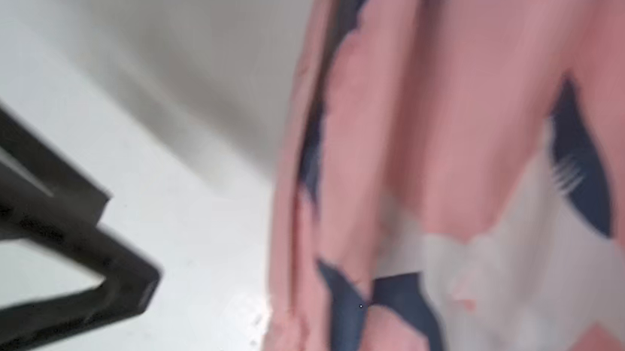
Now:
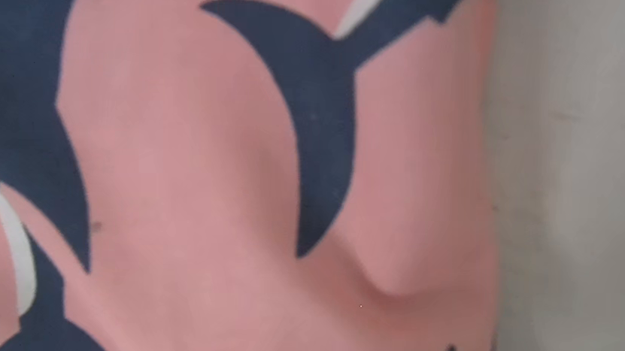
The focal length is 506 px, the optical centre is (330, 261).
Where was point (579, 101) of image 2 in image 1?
out of view
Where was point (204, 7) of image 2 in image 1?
out of view
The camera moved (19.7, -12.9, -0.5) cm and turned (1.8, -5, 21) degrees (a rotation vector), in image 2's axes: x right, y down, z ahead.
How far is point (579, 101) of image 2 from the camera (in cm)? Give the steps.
Match in image 1: out of view, so can't triangulate
Estimated depth: about 9.2 cm
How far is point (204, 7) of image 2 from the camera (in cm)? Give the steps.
Match in image 1: out of view, so can't triangulate
Estimated depth: about 8.6 cm
